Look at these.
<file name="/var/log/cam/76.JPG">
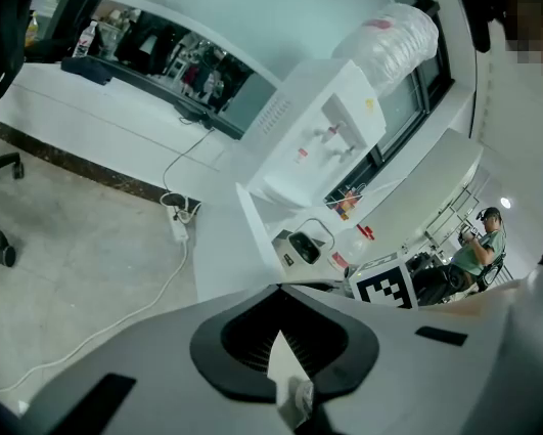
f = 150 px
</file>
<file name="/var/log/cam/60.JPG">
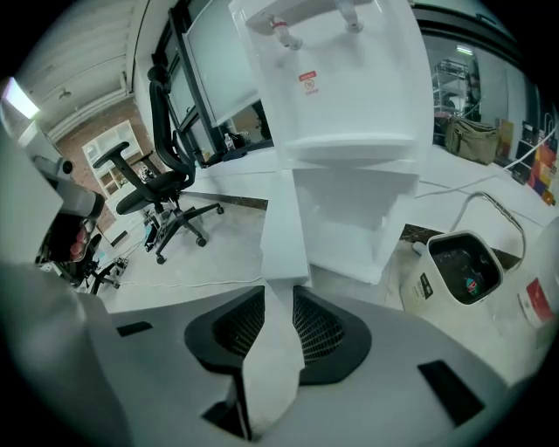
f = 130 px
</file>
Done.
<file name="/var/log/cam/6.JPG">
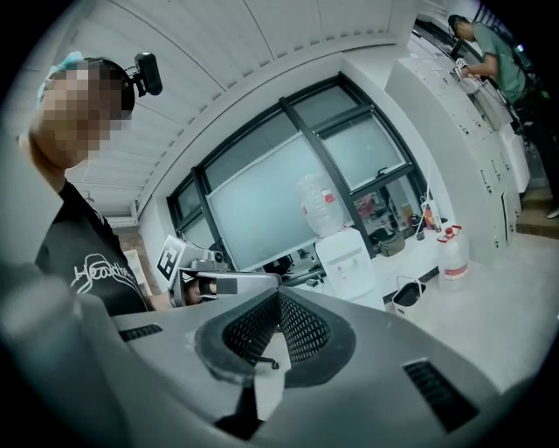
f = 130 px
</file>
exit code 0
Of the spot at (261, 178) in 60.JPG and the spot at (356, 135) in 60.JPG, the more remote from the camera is the spot at (261, 178) in 60.JPG.
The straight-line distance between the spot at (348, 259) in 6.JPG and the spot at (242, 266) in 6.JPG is 147.1 centimetres.
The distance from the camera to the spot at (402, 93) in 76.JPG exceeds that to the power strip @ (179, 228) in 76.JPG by 24.8 centimetres.
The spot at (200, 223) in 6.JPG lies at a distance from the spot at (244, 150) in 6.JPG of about 135.4 centimetres.
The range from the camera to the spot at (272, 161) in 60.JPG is 68.3 centimetres.
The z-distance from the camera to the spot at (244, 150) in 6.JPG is 176.1 centimetres.
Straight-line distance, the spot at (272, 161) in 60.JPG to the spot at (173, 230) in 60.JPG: 93.5 centimetres.
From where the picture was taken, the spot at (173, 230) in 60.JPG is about 89.9 centimetres away.
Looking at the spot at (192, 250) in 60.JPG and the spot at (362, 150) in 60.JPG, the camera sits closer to the spot at (362, 150) in 60.JPG.
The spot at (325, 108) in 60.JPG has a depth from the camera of 19.1 centimetres.
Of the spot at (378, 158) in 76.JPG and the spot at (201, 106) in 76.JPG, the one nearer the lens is the spot at (201, 106) in 76.JPG.
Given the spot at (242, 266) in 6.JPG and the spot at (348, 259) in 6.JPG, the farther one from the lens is the spot at (242, 266) in 6.JPG.
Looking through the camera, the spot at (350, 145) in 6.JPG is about 126.2 centimetres away.
